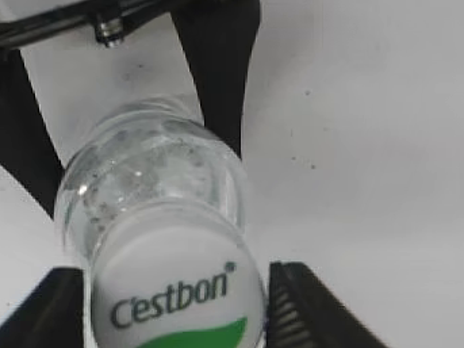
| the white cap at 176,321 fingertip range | 0.5cm |
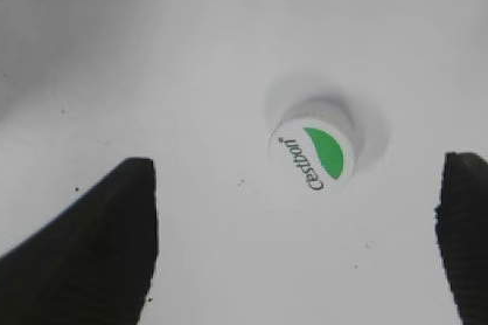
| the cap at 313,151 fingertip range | 8.9cm |
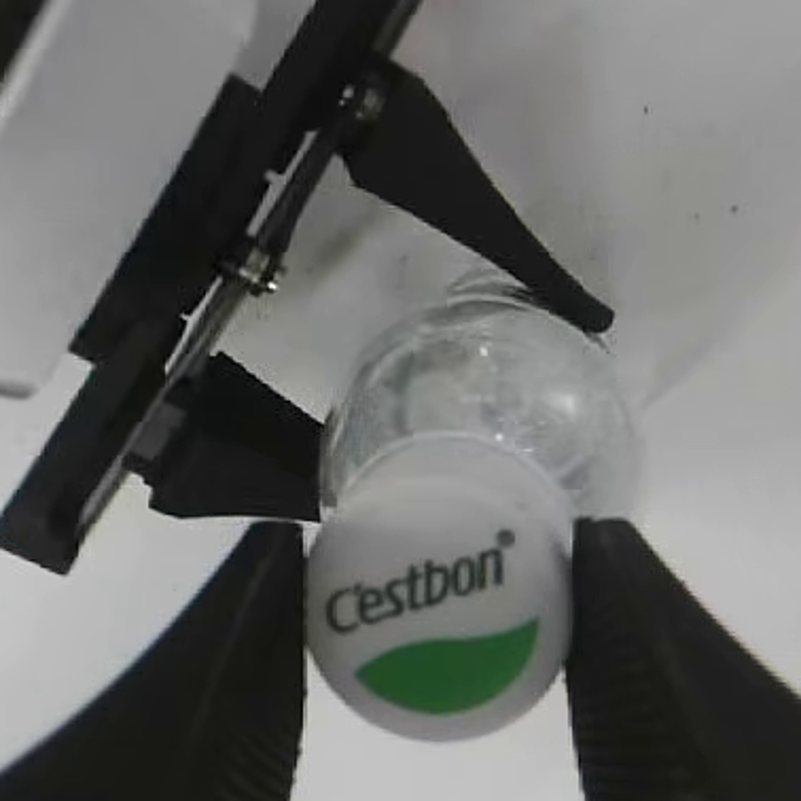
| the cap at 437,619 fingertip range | 0.9cm |
